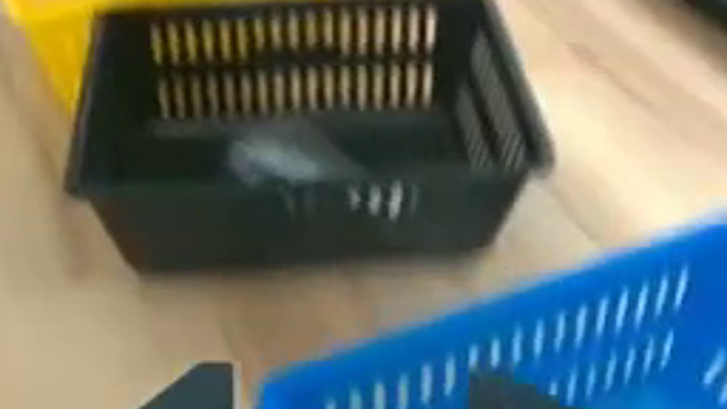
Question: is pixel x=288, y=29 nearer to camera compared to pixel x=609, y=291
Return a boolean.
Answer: False

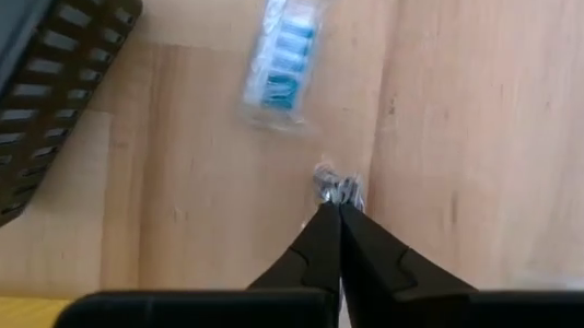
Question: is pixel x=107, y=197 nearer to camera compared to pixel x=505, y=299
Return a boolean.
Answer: False

